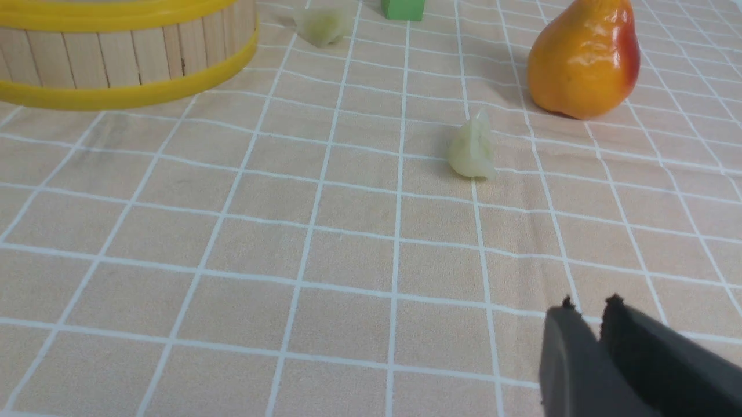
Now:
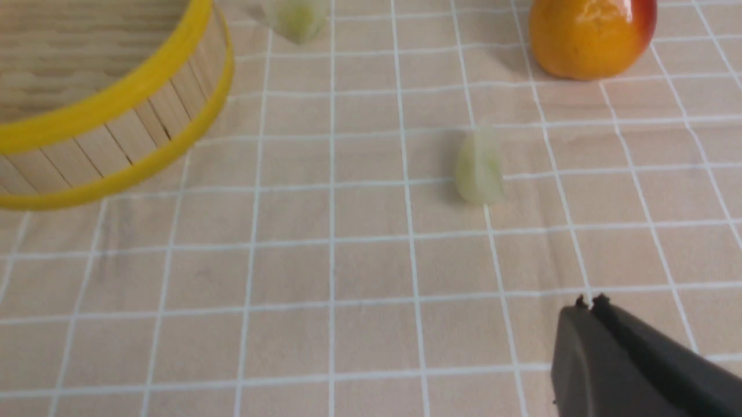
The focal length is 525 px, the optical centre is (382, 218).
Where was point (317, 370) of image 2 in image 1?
[285, 276]
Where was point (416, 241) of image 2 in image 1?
[403, 197]
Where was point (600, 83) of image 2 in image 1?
[585, 123]
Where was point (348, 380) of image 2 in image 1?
[314, 289]
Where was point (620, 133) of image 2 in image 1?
[601, 158]
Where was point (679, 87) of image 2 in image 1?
[653, 138]
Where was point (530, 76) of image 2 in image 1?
[523, 107]
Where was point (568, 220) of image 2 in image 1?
[550, 207]
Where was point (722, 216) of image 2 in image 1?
[692, 231]
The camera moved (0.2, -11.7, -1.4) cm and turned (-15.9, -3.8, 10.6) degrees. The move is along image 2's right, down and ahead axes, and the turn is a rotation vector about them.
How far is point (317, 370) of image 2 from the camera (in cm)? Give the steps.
Same point in image 1: (285, 276)
Lens distortion: small
Corrected for the turn = (285, 276) rotated by (15.9, 3.8, -10.6) degrees = (319, 144)
Disparity in y = 144 − 370 = -226 px
Pixels from centre = 144 − 218 = -74 px
Depth = (focal length × move down − pixels from centre × move ahead) ÷ disparity = (525 × (-11.7) − (-74) × (-1.4)) ÷ (-226) = (-6142.5 − 103.6) ÷ (-226) = -6246.1 ÷ (-226) = 27.6 cm
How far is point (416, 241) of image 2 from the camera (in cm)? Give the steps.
Same point in image 1: (403, 197)
Lens distortion: small
Corrected for the turn = (403, 197) rotated by (15.9, 3.8, -10.6) degrees = (422, 39)
Disparity in y = 39 − 241 = -202 px
Pixels from centre = 39 − 218 = -179 px
Depth = (focal length × move down − pixels from centre × move ahead) ÷ disparity = (525 × (-11.7) − (-179) × (-1.4)) ÷ (-202) = (-6142.5 − 250.6) ÷ (-202) = -6393.1 ÷ (-202) = 31.6 cm
